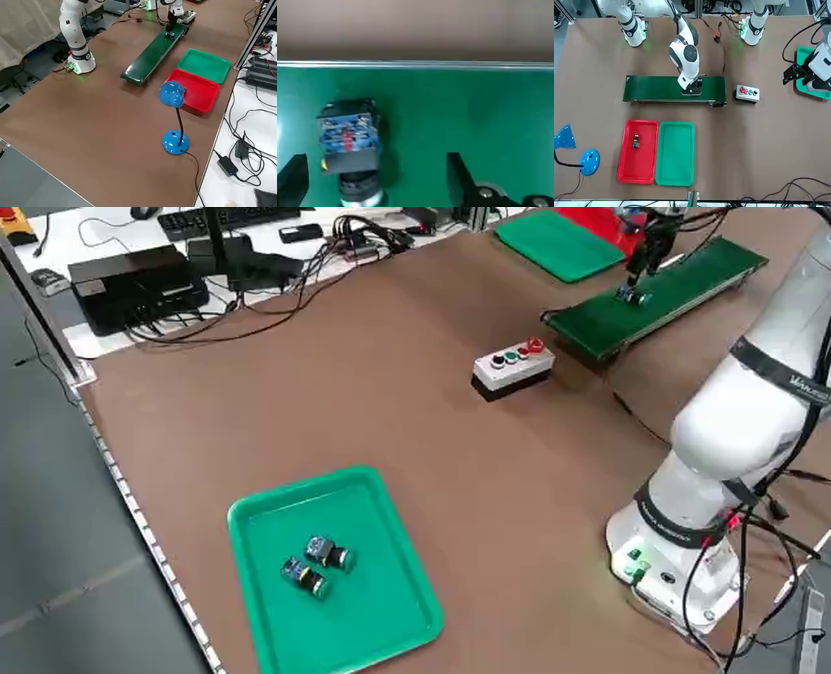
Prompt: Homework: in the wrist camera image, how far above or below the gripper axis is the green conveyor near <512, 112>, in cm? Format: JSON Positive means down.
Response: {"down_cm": -1.7}

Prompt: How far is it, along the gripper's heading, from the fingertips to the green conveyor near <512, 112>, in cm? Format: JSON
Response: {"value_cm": 3.4}

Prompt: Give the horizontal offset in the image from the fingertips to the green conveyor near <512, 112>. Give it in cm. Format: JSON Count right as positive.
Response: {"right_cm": 9.5}

